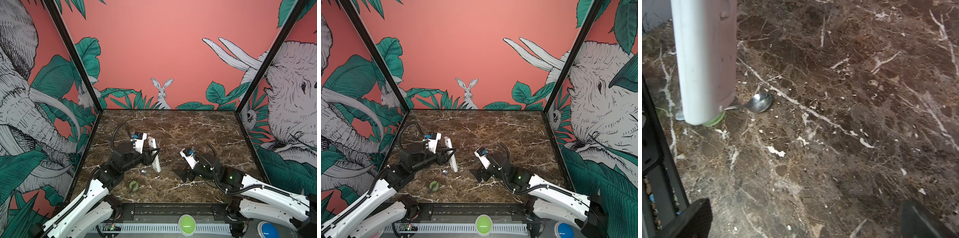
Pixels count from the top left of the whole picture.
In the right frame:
Please report the left/right offset of the small metal spoon at pixel (x=761, y=102) from the gripper. (Unit: cm)
Answer: 6.7 cm to the left
I need the approach-axis distance from the fingertips to the small metal spoon at pixel (x=761, y=102). (Unit: cm)
Answer: 23.5 cm
